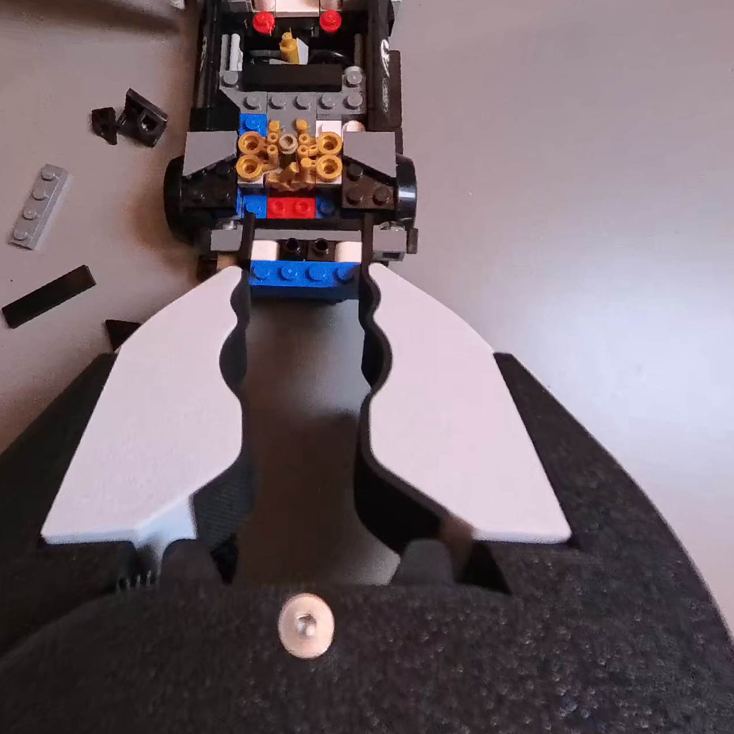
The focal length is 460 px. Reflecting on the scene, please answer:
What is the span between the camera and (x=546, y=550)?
69mm

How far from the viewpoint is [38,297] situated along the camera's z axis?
0.14 metres

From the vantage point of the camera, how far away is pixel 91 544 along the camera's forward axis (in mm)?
61

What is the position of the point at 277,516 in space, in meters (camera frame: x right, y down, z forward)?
(-0.031, 0.045, 0.153)

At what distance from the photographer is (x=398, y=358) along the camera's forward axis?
9.5cm

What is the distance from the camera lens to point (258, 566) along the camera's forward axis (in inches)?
5.97

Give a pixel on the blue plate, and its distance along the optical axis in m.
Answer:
[301,274], 0.129 m

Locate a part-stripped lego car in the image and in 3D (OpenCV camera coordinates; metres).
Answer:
(295, 83), at (-0.025, -0.094, 0.138)

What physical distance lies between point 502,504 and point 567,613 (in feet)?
0.05

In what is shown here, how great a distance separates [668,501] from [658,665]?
122mm

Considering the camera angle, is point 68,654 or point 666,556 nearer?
point 68,654

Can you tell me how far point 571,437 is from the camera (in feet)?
0.27

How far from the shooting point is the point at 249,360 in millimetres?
155

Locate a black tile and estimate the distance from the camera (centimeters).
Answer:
[48,296], 14.6 centimeters

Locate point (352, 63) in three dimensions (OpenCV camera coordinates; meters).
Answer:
(-0.006, -0.111, 0.154)

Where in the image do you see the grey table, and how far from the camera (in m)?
[621, 166], 0.173 m

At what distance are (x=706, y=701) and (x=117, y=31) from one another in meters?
0.24

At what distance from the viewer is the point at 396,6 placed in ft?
0.51
